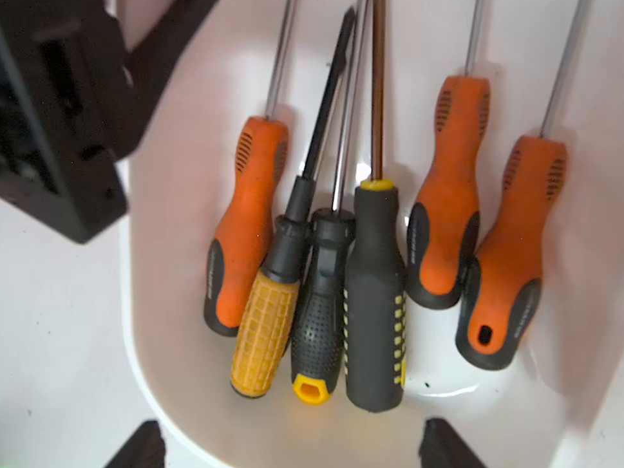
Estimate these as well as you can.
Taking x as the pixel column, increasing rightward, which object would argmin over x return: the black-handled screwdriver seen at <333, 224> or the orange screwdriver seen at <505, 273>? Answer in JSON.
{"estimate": "the black-handled screwdriver"}
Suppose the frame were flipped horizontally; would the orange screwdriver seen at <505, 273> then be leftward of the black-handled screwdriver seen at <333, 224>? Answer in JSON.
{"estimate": "yes"}
